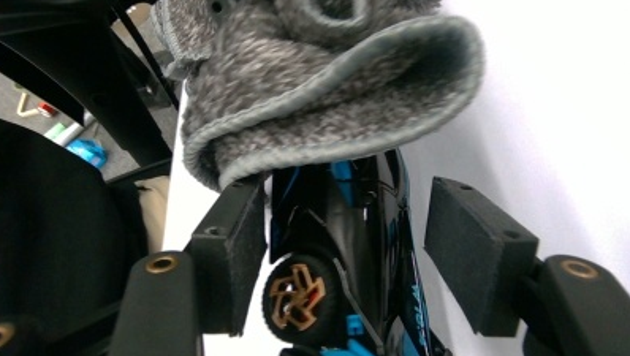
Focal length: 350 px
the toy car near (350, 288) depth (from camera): 0.077 m.
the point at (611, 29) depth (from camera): 0.179 m.
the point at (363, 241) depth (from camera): 0.081 m.
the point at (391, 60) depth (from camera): 0.077 m.
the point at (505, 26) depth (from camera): 0.196 m.
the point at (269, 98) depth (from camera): 0.082 m.
